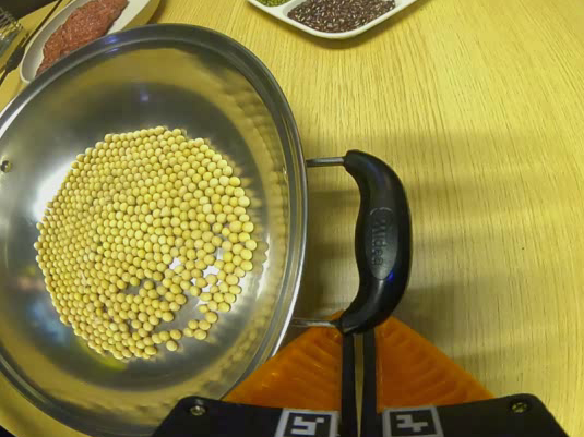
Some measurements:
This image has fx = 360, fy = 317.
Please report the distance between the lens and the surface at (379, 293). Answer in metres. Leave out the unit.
0.107
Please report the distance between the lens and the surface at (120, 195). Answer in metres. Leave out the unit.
0.225
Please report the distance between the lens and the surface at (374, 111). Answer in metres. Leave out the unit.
0.213
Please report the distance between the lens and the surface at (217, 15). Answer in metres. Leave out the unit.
0.291
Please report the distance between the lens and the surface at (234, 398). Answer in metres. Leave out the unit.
0.089
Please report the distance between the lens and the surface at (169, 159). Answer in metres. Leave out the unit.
0.224
